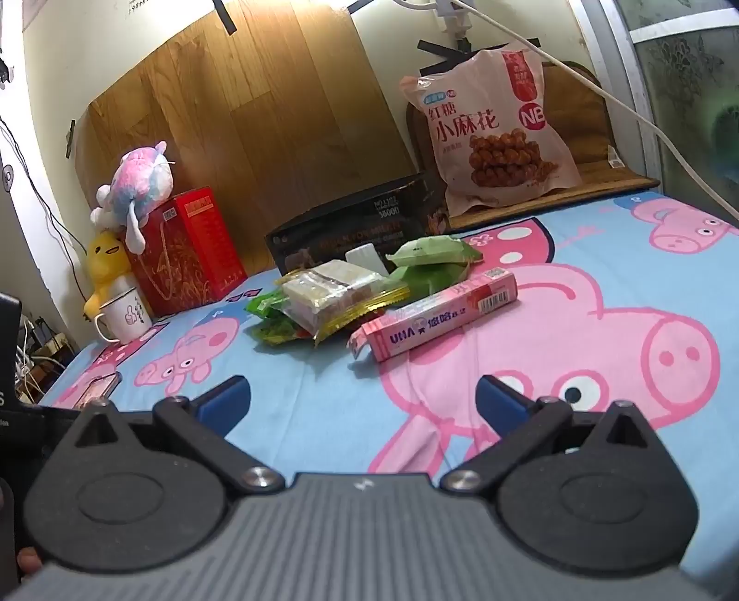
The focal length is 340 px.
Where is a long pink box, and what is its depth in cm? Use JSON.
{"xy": [434, 315], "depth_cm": 23.0}
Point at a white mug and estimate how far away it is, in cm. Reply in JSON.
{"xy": [125, 317], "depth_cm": 52.1}
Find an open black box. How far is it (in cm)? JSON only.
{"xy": [360, 227], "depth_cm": 36.0}
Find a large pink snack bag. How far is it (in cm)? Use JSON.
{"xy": [494, 130], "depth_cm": 41.7}
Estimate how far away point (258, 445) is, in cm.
20.0
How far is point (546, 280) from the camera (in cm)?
24.6
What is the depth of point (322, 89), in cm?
49.4
